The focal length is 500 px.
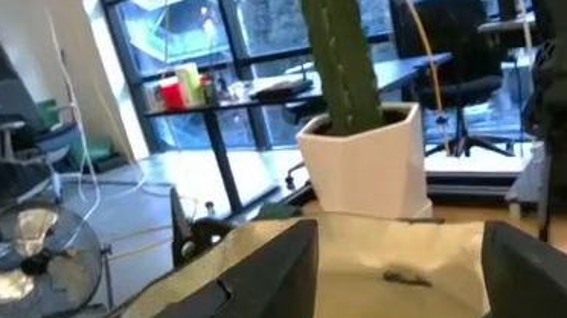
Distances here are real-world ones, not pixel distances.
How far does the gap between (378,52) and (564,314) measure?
362.3 cm

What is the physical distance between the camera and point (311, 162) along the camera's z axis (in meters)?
0.550

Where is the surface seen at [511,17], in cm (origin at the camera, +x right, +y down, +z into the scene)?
(58.0, -36.2, 118.5)

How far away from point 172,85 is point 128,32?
2443mm

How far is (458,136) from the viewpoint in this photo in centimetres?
276.9

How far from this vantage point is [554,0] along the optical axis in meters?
0.456

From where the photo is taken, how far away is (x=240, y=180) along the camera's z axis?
380.5 centimetres

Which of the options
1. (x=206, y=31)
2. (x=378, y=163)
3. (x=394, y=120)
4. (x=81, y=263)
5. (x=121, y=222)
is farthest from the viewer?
(x=206, y=31)

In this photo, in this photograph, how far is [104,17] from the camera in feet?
16.146

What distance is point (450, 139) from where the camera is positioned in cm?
275.1

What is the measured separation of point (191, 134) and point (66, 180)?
1135 millimetres

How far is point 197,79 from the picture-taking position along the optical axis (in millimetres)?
2652

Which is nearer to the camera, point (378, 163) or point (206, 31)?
point (378, 163)

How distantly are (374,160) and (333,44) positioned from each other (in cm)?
12.7

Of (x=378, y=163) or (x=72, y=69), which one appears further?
(x=72, y=69)

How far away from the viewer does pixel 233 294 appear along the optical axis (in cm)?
7.1

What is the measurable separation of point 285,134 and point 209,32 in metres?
1.100

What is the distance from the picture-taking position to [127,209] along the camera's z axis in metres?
3.924

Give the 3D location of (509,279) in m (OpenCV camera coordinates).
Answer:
(0.041, 0.022, 0.085)

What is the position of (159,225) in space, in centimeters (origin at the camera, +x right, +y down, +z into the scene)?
(-79.8, 44.0, 338.7)

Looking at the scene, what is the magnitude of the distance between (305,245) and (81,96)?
5193mm

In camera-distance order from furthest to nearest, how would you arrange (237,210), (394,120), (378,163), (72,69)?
(72,69), (237,210), (394,120), (378,163)
